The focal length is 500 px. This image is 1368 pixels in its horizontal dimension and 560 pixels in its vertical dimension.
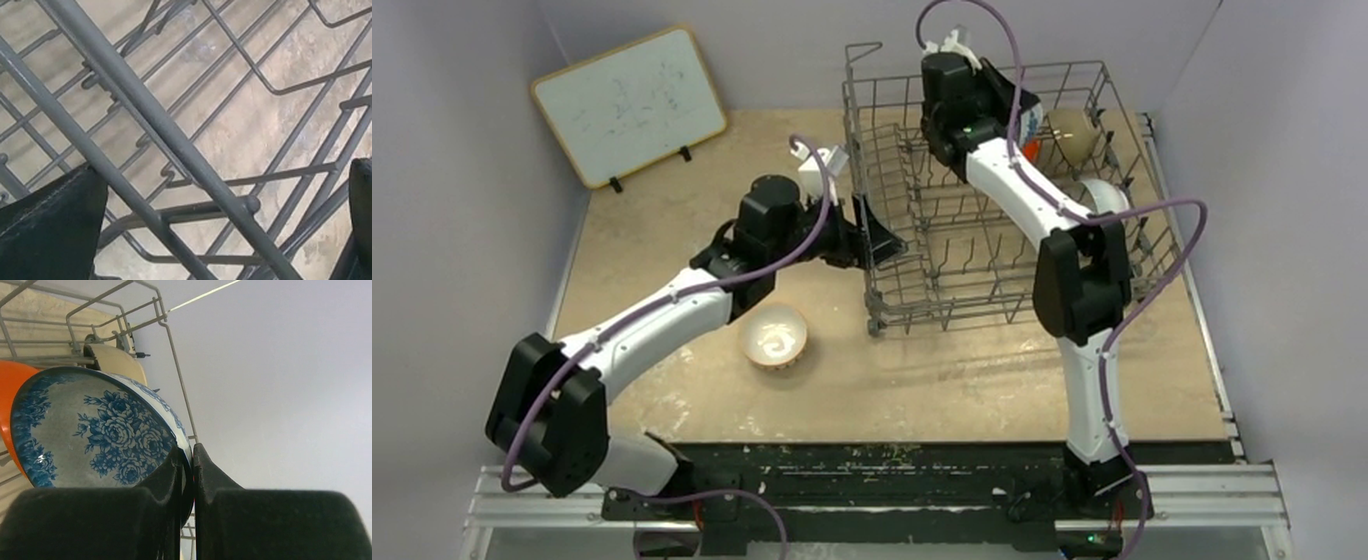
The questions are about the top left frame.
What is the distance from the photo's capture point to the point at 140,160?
0.37 metres

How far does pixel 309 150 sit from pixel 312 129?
22 mm

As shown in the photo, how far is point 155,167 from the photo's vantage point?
0.38 m

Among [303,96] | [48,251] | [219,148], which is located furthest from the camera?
[303,96]

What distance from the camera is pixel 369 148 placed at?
20.28 inches

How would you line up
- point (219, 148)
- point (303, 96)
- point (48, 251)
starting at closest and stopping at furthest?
point (48, 251), point (219, 148), point (303, 96)

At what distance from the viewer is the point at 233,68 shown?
0.43 m

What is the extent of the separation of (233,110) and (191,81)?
4.7 cm

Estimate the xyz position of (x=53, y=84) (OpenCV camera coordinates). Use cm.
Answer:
(-8.6, -3.7, 33.9)

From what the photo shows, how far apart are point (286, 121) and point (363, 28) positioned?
0.18 meters

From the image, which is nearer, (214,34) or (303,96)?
(214,34)

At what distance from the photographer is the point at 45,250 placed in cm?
11.0

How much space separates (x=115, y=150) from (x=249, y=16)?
7.29 inches

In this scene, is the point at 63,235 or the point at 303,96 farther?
the point at 303,96

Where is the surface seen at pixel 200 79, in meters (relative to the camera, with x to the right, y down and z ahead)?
(0.013, -0.050, 0.406)

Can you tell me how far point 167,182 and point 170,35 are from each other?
11.4cm

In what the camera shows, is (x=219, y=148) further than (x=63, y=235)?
Yes

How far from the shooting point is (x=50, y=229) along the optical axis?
112mm

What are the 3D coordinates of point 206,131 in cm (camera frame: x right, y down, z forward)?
(1.7, -0.7, 40.6)

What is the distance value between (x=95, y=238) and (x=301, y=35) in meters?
0.39

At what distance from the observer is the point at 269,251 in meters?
0.12

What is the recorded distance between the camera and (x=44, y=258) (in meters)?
0.11

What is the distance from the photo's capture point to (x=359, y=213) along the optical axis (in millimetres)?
130
